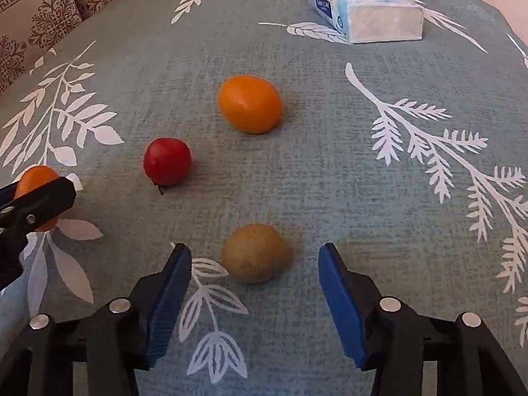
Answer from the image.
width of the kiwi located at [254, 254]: 0.03 m
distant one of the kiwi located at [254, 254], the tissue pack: the tissue pack
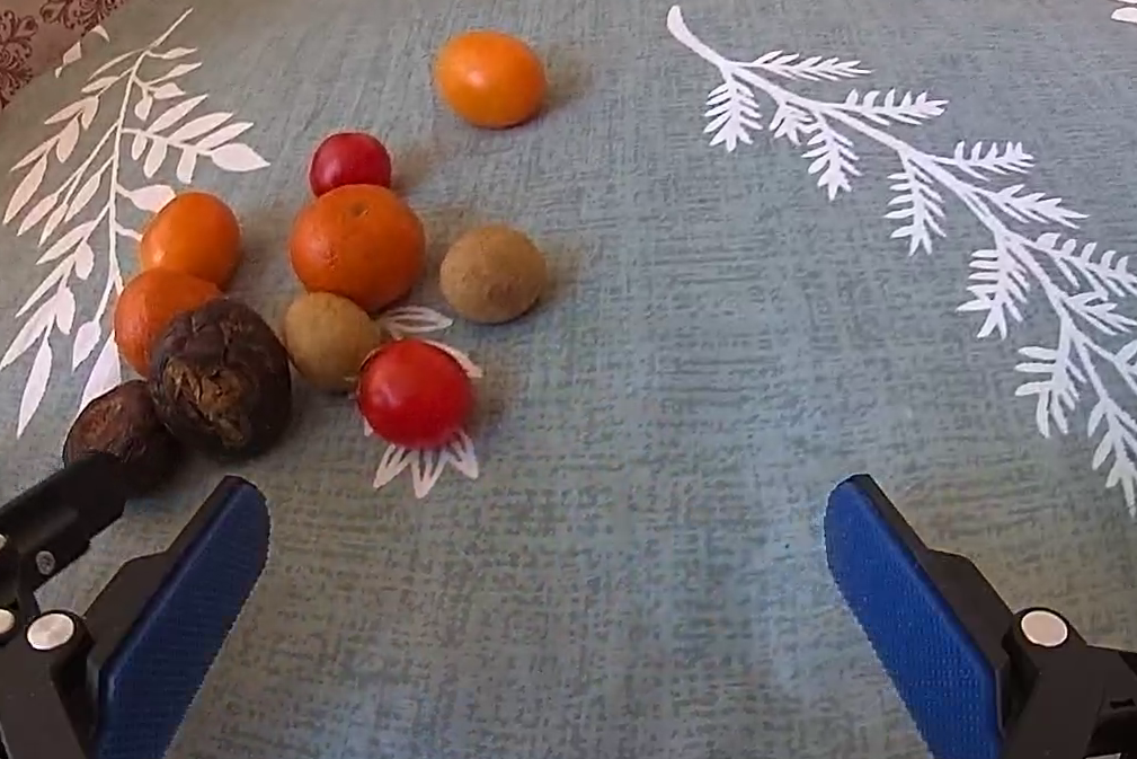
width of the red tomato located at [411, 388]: 0.03 m
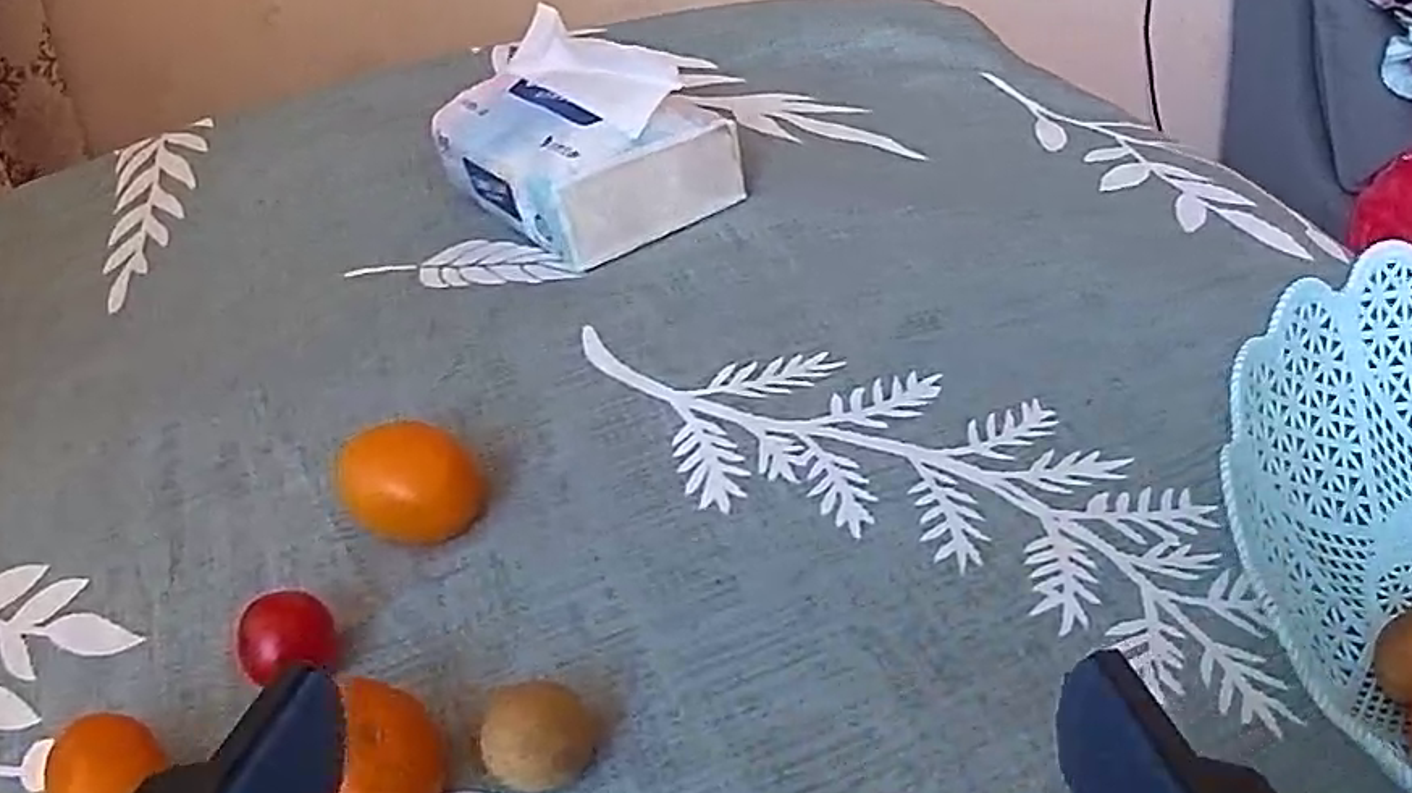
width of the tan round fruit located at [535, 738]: 0.03 m
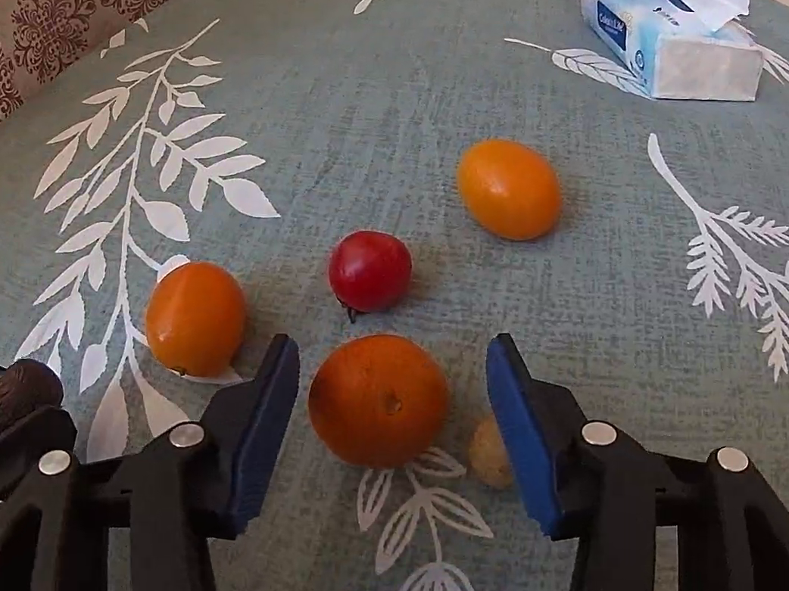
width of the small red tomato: 0.03 m
